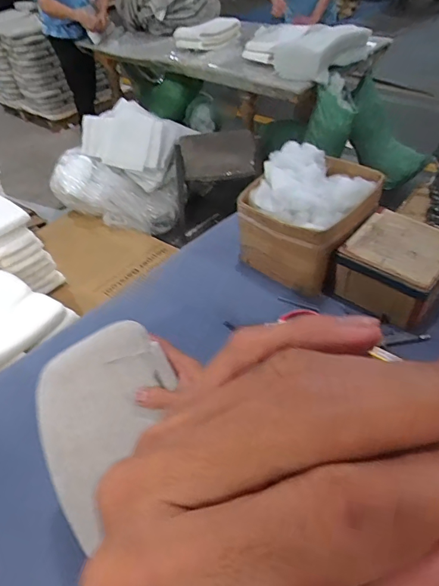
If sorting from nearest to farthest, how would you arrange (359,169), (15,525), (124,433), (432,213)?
1. (124,433)
2. (15,525)
3. (359,169)
4. (432,213)

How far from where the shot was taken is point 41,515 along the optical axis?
28.32 inches

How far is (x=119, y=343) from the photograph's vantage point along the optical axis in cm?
50.5

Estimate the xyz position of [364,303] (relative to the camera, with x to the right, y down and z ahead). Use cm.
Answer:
(33.6, 2.4, 97.0)

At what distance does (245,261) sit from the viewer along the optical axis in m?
1.116

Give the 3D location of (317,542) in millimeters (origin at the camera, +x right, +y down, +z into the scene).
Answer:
(27, 69, 115)

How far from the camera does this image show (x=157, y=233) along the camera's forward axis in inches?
99.88

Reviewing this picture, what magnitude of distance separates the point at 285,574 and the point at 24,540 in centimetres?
75.3

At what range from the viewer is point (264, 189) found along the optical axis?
1.019 meters

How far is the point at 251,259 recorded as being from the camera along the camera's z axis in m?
1.093

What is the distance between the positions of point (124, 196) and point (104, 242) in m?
0.309

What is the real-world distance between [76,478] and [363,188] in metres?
0.806

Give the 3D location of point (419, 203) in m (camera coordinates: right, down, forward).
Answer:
(1.081, -0.484, 2.268)

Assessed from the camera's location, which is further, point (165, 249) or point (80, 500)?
point (165, 249)

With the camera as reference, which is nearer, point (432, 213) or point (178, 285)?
point (178, 285)

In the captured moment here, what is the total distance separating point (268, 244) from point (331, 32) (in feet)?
5.571

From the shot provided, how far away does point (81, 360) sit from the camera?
1.703 feet

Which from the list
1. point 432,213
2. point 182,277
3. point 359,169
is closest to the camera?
point 359,169

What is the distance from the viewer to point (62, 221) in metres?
2.414

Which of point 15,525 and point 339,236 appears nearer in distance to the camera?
point 15,525

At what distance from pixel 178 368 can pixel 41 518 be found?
44.6cm

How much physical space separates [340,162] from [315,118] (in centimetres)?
129.2

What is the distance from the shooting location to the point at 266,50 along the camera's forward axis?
2.242 m
